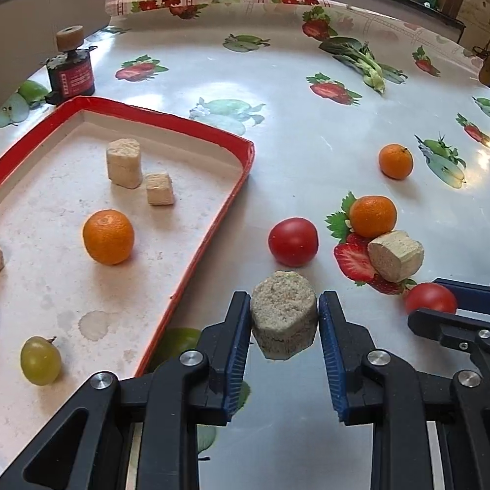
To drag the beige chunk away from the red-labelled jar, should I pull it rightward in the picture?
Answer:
yes
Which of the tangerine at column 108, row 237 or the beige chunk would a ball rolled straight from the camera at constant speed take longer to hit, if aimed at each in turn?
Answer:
the tangerine
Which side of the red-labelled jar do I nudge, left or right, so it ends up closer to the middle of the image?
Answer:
left
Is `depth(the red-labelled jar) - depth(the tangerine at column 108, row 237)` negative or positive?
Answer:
positive
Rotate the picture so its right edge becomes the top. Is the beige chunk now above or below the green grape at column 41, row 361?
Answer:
above
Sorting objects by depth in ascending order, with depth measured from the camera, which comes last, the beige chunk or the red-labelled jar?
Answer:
the red-labelled jar
